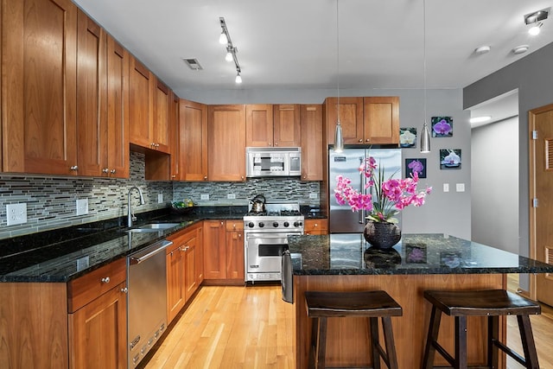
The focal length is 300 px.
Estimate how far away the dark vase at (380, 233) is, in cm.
183.1
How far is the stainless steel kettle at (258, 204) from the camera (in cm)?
407.0
